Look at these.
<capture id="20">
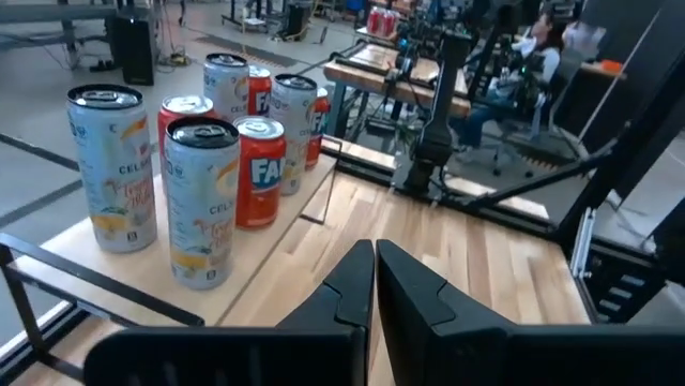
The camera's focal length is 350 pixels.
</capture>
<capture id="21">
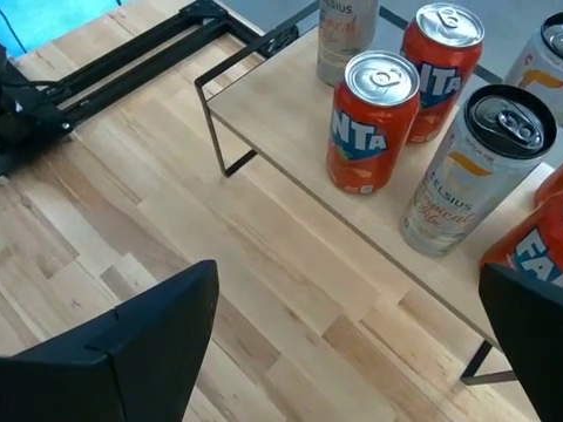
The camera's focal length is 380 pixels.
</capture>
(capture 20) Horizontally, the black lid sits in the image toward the left.
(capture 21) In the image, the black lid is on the right.
